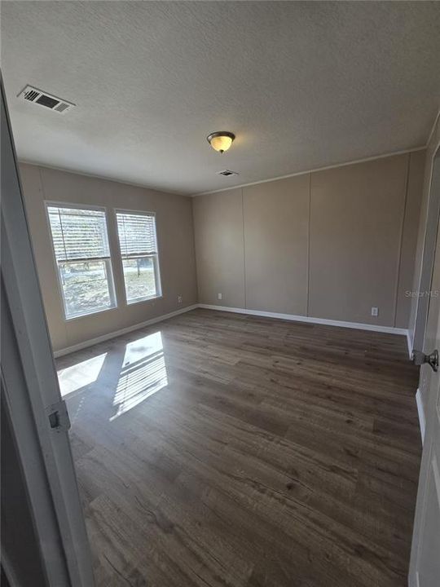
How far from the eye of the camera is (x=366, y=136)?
2762 mm

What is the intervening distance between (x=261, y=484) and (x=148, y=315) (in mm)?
3760

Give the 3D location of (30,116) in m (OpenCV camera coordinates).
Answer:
(-1.62, -1.51, 2.10)

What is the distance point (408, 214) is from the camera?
11.2ft

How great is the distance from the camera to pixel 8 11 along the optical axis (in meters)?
1.17

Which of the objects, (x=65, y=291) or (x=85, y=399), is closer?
(x=85, y=399)

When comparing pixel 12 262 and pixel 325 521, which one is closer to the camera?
pixel 12 262

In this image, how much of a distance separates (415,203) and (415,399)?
2.63 m

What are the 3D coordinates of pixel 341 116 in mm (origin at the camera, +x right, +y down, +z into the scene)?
(1122, -1644, 2277)

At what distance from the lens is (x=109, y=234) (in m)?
4.00

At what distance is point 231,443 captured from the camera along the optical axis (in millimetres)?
1835

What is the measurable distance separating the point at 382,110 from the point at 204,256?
396cm

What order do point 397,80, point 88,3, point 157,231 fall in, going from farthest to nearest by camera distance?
1. point 157,231
2. point 397,80
3. point 88,3

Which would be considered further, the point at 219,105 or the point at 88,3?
the point at 219,105

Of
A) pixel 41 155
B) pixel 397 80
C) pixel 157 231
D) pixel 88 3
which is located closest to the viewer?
pixel 88 3

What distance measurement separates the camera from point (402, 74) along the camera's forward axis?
1.74 meters

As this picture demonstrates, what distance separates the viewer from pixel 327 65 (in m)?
1.64

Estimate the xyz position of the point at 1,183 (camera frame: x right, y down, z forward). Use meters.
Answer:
(-0.44, -0.22, 0.49)

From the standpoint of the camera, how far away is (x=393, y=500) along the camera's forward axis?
4.55 feet

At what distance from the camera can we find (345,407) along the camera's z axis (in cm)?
218

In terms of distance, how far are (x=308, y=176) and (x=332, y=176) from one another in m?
0.37

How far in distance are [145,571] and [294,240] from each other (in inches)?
168

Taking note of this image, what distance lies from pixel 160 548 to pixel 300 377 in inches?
75.8
